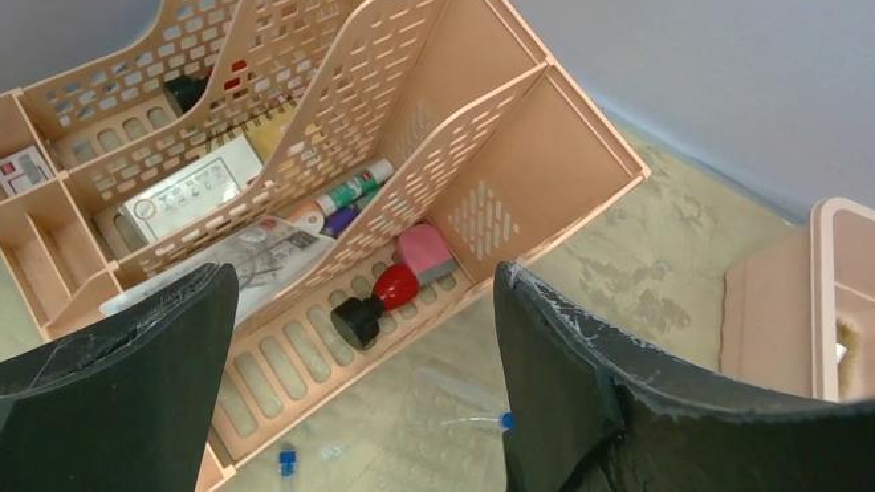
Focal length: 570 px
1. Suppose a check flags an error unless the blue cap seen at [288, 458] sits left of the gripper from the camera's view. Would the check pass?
Yes.
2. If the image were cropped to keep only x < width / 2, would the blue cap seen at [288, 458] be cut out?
No.
